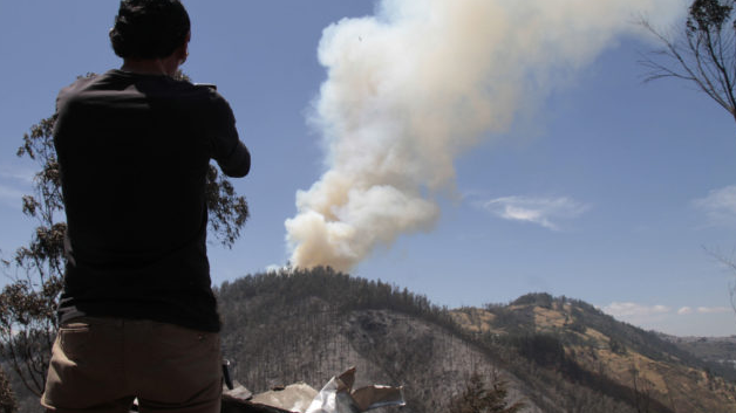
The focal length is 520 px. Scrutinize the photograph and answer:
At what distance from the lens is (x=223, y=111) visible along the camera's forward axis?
1.88 meters

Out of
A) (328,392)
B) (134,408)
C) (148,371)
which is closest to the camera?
(148,371)

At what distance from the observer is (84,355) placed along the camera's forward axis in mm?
1570

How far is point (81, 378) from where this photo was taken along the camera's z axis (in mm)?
1577

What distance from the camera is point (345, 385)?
6.43 m

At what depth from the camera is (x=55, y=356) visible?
65.9 inches

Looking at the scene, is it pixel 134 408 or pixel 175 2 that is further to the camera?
pixel 134 408

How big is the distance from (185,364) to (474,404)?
64.2ft

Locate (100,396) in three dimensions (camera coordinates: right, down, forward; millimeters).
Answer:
(-811, 575, 1589)

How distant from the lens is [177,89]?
5.95ft

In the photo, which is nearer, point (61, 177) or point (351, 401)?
point (61, 177)

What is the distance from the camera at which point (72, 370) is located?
1.58m

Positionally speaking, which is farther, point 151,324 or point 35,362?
point 35,362

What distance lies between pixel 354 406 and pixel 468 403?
15120 mm

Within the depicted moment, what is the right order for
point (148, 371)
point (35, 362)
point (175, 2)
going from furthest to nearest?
point (35, 362), point (175, 2), point (148, 371)

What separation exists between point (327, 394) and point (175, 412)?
4.82 meters

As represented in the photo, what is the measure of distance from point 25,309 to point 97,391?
1898cm

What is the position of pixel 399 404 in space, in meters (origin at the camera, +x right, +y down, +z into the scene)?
(0.39, 2.44, 6.43)

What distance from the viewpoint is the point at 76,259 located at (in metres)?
1.69

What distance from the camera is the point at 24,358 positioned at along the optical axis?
17738 mm

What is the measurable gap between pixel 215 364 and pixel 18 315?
1942 centimetres

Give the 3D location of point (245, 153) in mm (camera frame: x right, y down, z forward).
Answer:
(-484, -209, 2060)

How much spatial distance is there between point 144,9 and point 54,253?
17.3 meters
